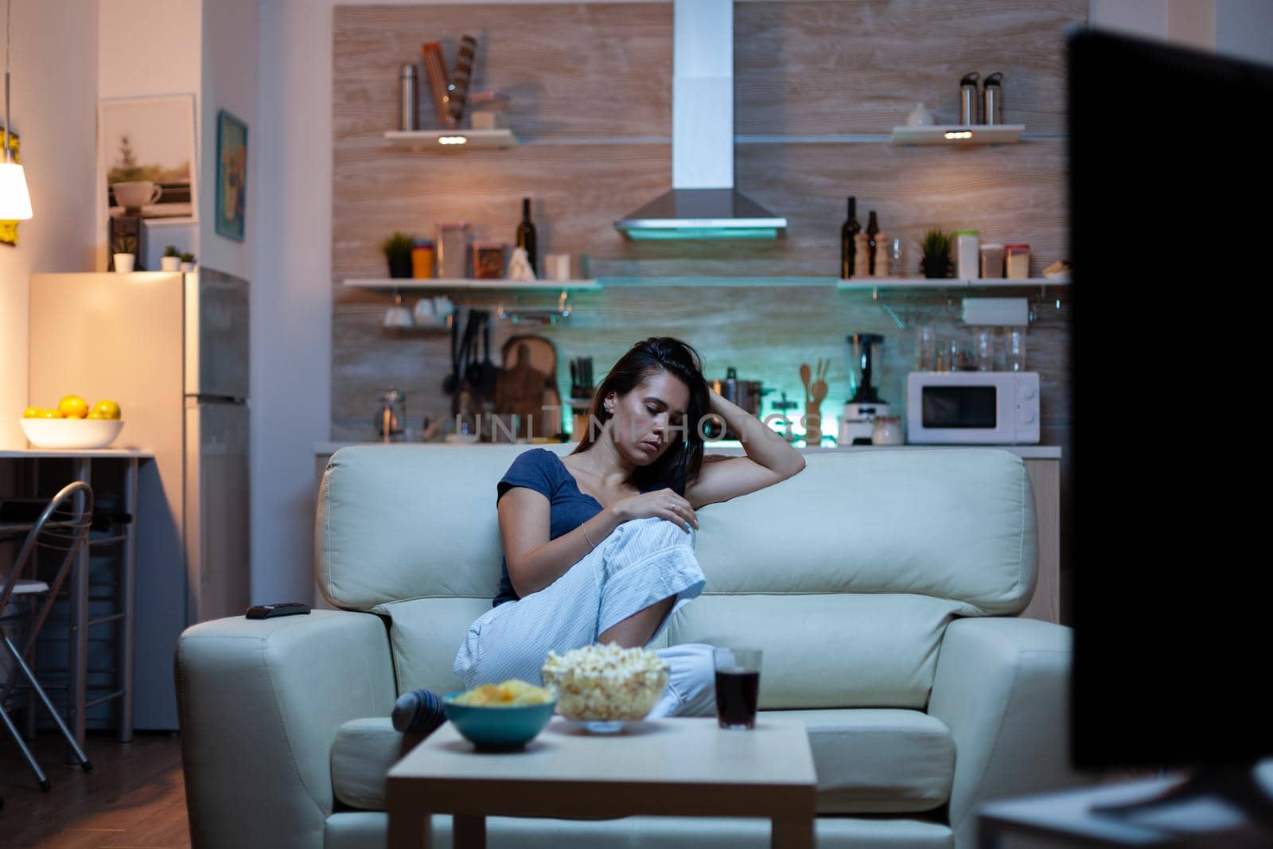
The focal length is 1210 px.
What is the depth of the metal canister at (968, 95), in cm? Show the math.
Edges: (970, 72), (969, 125)
Actual size: about 22.4 cm
Size in pixels = sqrt((970 - 969)^2 + (125 - 72)^2) = 53 px
Distance from the camera = focal length * actual size / size in pixels = 1210 * 22.4 / 53 = 511.4 cm
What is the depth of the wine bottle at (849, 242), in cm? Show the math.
Edges: (855, 197), (844, 279)
Actual size: about 34.9 cm
Size in pixels = sqrt((855 - 844)^2 + (279 - 197)^2) = 83 px
Distance from the camera = focal length * actual size / size in pixels = 1210 * 34.9 / 83 = 508.8 cm
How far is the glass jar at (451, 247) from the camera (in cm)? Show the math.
Edges: (453, 223), (453, 279)
Actual size: about 24.1 cm
Size in pixels = 279 - 223 = 56 px
Distance from the camera = focal length * actual size / size in pixels = 1210 * 24.1 / 56 = 520.7 cm
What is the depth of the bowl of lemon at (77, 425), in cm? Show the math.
Edges: (20, 422), (123, 422)
Actual size: about 32.8 cm
Size in pixels = 123 - 20 = 103 px
Distance from the camera = focal length * actual size / size in pixels = 1210 * 32.8 / 103 = 385.3 cm
